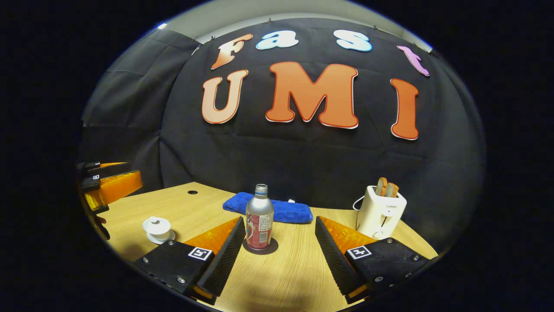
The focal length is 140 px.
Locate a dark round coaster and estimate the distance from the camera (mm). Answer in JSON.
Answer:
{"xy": [266, 251], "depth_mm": 256}

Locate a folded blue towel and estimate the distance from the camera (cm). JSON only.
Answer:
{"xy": [292, 212], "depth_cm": 40.7}

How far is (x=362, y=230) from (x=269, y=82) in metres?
0.646

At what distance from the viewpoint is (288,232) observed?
343mm

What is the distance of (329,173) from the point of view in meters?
0.468

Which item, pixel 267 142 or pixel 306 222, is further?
pixel 267 142

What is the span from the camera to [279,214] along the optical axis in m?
0.410

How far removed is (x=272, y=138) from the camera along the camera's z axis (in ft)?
1.645

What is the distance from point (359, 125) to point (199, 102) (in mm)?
741

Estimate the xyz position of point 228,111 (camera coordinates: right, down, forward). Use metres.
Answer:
(-0.218, -0.236, 0.539)

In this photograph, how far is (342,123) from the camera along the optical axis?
16.13 inches

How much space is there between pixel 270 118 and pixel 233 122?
16.5 cm

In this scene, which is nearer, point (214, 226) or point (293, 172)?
point (214, 226)

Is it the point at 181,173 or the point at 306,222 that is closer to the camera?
the point at 306,222

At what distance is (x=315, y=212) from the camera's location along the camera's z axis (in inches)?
18.49

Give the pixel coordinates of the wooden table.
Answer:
[294, 268]

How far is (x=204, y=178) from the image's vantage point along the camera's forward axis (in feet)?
2.091

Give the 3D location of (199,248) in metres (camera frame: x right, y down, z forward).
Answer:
(-0.055, 0.071, 0.065)

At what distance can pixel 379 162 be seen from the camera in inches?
15.61

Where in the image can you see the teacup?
[157,227]

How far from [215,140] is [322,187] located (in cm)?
50.6

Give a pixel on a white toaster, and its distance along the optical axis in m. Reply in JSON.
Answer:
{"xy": [381, 212], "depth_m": 0.253}
